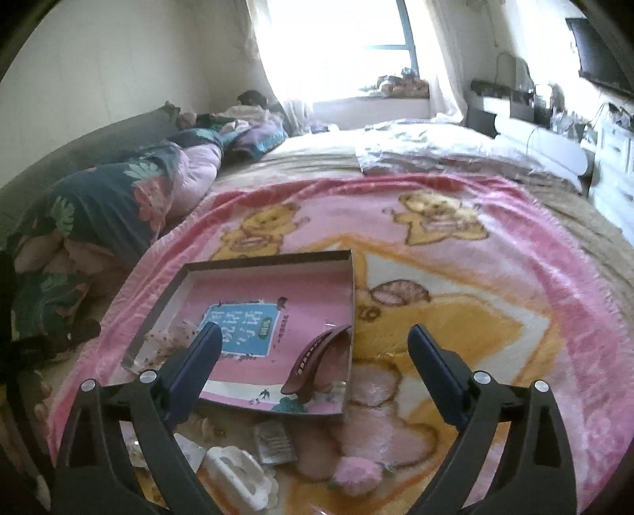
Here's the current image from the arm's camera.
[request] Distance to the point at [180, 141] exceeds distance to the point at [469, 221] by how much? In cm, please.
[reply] 46.8 centimetres
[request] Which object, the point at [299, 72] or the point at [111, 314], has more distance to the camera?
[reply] the point at [299, 72]
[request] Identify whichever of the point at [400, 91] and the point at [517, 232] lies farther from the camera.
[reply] the point at [400, 91]
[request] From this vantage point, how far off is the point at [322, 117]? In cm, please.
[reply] 234.0 centimetres
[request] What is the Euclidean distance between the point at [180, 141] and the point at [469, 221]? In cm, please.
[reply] 109.8 centimetres
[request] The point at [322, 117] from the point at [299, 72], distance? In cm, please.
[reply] 59.1 centimetres
